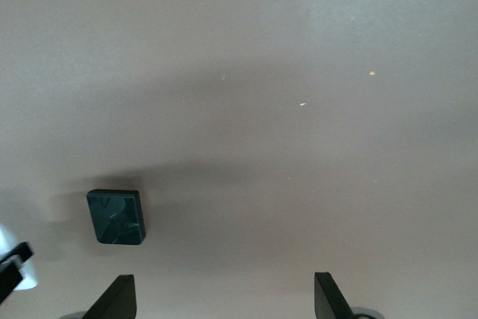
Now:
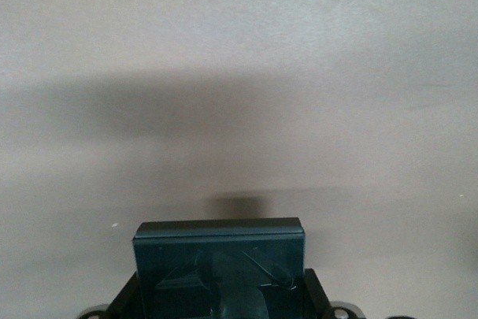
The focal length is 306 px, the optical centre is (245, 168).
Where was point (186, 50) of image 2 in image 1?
[427, 103]
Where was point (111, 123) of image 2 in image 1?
[389, 134]
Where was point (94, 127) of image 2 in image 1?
[381, 137]
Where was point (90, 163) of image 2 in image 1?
[375, 152]
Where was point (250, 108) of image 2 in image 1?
[452, 125]
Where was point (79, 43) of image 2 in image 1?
[383, 103]
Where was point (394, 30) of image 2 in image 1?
out of view
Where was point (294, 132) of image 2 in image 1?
[471, 135]
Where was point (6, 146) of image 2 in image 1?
[341, 146]
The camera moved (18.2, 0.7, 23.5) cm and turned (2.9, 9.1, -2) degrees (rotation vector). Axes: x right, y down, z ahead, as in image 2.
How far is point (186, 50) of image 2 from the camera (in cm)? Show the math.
In image 1: (427, 103)
Lens distortion: small
Without the rotation = (427, 103) rotated by (-2.9, -9.1, 2) degrees = (367, 128)
Parallax in x = 367 - 186 = 181 px
Pixels from centre = 367 - 245 = 122 px
Depth = (focal length * move right - pixels from centre * move ahead) / parallax = (306 * 18.2 - 122 * 23.5) / 181 = (5569.2 - 2867) / 181 = 2702.2 / 181 = 14.9 cm
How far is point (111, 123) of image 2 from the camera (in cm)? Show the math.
In image 1: (389, 134)
Lens distortion: small
Without the rotation = (389, 134) rotated by (-2.9, -9.1, 2) degrees = (334, 155)
Parallax in x = 334 - 111 = 223 px
Pixels from centre = 334 - 245 = 89 px
Depth = (focal length * move right - pixels from centre * move ahead) / parallax = (306 * 18.2 - 89 * 23.5) / 223 = (5569.2 - 2091.5) / 223 = 3477.7 / 223 = 15.6 cm
